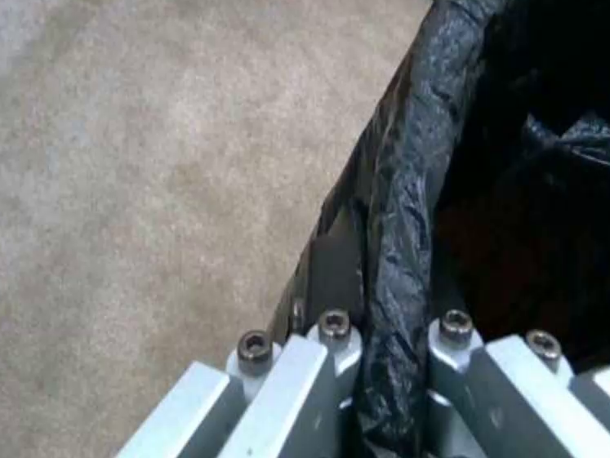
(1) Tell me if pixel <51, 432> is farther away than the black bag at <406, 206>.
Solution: yes
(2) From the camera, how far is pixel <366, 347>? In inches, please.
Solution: 3.6 in
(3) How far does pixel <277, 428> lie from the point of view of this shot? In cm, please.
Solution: 6.9 cm
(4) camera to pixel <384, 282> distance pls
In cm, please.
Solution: 9.3 cm
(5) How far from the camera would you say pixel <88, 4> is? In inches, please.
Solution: 24.9 in
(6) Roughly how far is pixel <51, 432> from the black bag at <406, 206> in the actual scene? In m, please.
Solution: 0.392 m
